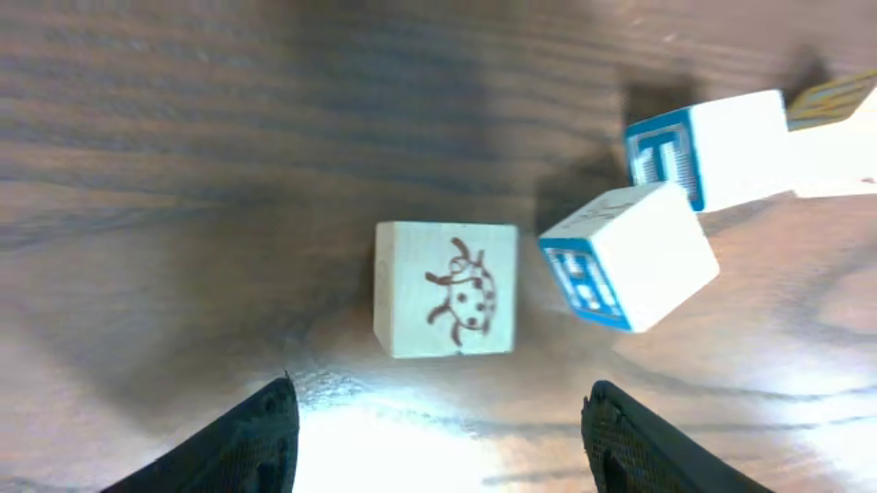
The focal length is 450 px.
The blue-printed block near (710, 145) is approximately 29 mm in width.
